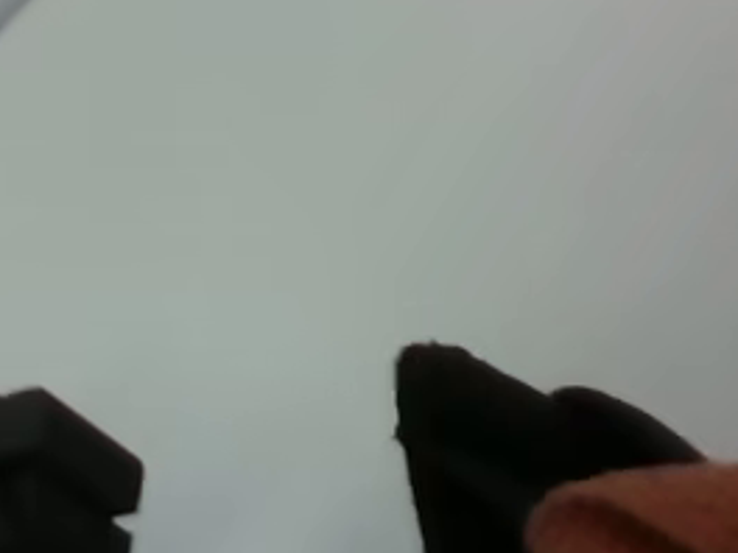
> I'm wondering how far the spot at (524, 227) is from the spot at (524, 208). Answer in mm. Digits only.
7
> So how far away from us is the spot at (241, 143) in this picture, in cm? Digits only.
57.9
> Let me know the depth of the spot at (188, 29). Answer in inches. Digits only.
24.9
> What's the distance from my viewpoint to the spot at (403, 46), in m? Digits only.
0.571
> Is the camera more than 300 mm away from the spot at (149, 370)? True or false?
true
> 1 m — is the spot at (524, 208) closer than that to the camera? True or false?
true
